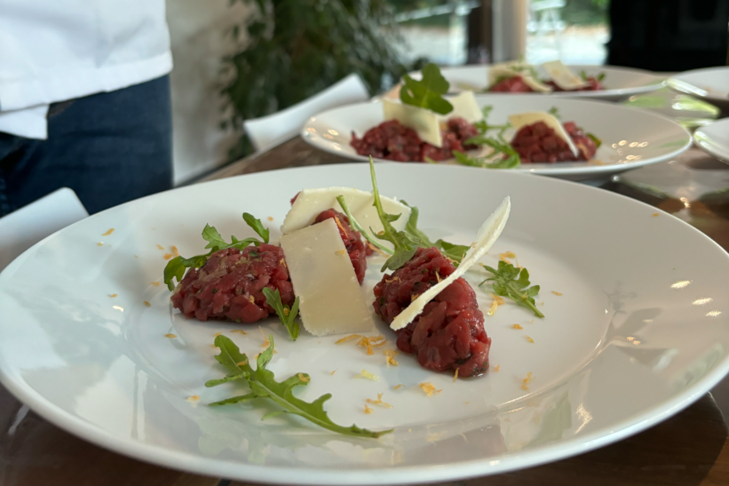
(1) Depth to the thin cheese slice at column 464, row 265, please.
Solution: 37.2 cm.
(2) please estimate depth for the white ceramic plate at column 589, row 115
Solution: 67.0 cm.
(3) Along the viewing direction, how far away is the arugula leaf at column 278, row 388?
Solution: 34.7 cm.
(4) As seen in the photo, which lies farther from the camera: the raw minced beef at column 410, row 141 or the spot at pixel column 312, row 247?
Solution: The raw minced beef at column 410, row 141.
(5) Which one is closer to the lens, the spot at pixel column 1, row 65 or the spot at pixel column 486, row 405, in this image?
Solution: The spot at pixel column 486, row 405.
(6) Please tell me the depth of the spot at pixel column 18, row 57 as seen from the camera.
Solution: 55.0 cm.
